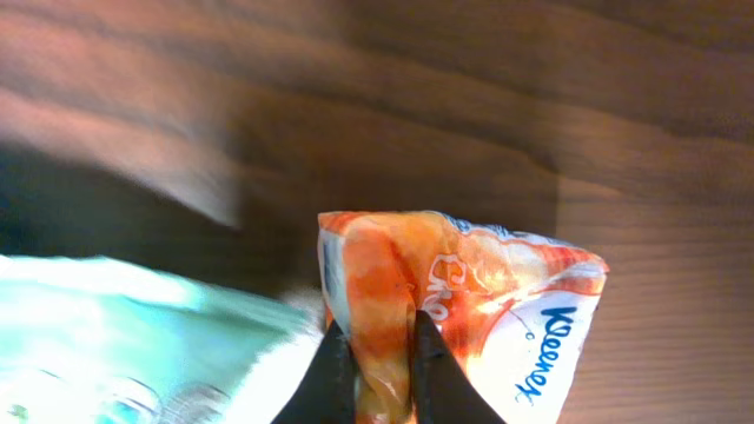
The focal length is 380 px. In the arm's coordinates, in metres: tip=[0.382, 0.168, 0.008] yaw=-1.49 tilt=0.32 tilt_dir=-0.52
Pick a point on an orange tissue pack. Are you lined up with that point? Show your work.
Orange tissue pack: at (473, 293)
Spot straight below the gripper: (372, 350)
Error right in the picture: about 0.023 m
Error up in the picture: about 0.015 m
Picture right, in the arm's axes = (cos(yaw), sin(yaw)) = (cos(-1.49), sin(-1.49)) = (0.081, -0.997)
Picture up, in the arm's axes = (-sin(yaw), cos(yaw)) = (0.997, 0.081)
Move = error right * picture right + error up * picture up = 0.023 * (0.081, -0.997) + 0.015 * (0.997, 0.081) = (0.017, -0.022) m
Target = tip + move = (0.382, 0.168) + (0.017, -0.022) = (0.399, 0.146) m
Distance to move = sqrt(0.017^2 + (-0.022)^2) = 0.028 m
Lined up (within 0.02 m)? 0.028 >= 0.02, so no
